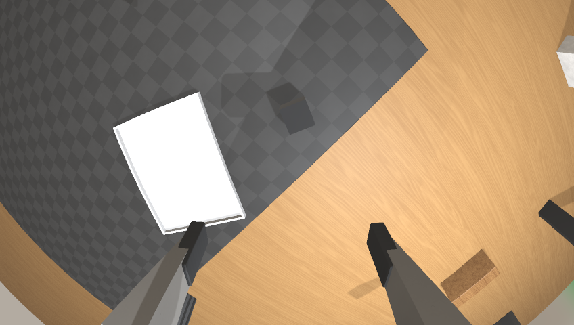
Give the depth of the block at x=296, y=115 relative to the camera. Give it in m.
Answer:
0.384 meters
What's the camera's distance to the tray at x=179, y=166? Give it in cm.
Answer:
45.6 centimeters
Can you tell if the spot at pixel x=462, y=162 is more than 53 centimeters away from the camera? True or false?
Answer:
true
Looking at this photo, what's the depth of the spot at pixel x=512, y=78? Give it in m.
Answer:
1.102 meters
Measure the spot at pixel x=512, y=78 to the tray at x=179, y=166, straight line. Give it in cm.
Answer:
170.8 centimeters
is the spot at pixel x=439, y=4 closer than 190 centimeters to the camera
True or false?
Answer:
true
